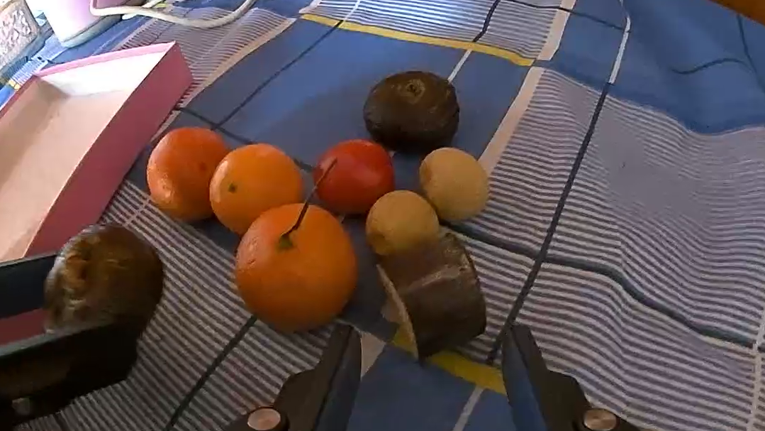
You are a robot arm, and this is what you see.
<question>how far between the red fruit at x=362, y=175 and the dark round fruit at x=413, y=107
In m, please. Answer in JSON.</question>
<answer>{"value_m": 0.041}</answer>
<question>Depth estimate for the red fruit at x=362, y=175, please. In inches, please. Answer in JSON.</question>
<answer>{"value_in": 6.2}</answer>
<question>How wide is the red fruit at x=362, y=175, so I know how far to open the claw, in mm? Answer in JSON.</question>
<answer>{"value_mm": 29}</answer>
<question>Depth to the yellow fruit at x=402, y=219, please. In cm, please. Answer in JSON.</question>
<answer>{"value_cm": 14.4}</answer>
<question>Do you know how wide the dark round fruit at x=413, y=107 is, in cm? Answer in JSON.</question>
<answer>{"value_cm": 4.1}</answer>
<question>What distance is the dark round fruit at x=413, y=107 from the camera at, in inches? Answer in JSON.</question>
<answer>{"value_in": 7.0}</answer>
